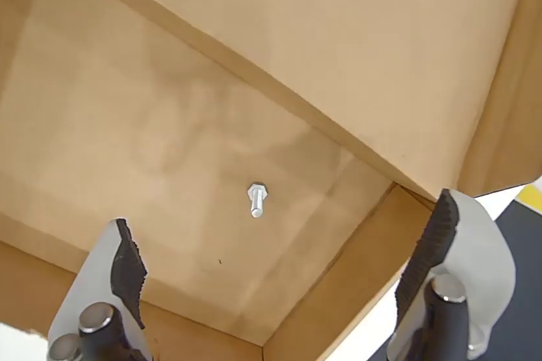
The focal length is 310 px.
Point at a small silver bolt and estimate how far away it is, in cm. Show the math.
Position in the image: (255, 198)
Endpoints: (257, 182), (257, 218)
Size in pixels = 218 - 182 = 36 px
Actual size ≈ 2.7 cm
Depth = focal length · actual size / size in pixels = 310 · 2.7 / 36 = 23.2 cm
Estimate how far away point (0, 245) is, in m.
0.233
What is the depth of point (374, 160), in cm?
19.4
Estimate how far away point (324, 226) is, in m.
0.255
